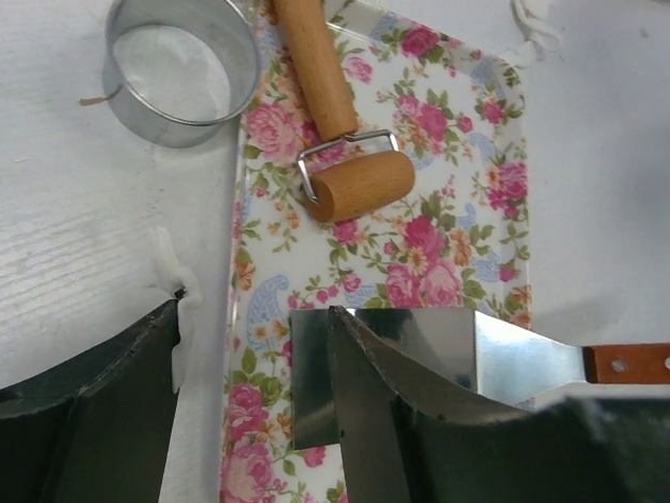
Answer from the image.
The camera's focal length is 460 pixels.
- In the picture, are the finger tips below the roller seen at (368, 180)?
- Yes.
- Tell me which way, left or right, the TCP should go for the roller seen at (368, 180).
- Right, I think.
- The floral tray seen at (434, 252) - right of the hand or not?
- Yes
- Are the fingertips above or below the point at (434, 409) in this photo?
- The fingertips appear above the point at (434, 409) in the photo.
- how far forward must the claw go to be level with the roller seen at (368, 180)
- Approximately 4.0 inches.
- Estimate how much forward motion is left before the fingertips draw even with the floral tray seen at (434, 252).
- Estimated 4.2 inches.
